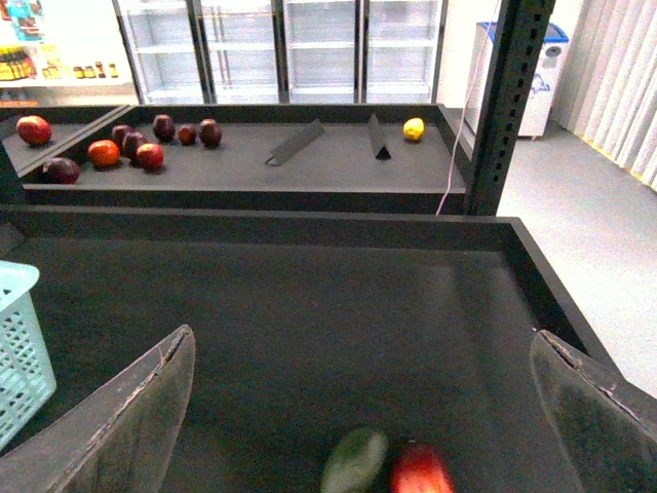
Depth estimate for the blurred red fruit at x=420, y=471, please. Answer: It's roughly 16.5 in from the lens.
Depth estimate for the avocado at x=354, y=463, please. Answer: It's roughly 17.2 in from the lens.
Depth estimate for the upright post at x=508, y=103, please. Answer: It's roughly 27.9 in from the lens.
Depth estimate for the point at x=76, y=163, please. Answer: It's roughly 48.2 in from the lens.
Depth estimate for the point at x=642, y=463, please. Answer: It's roughly 2.7 in from the lens.
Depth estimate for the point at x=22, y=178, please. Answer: It's roughly 40.2 in from the lens.
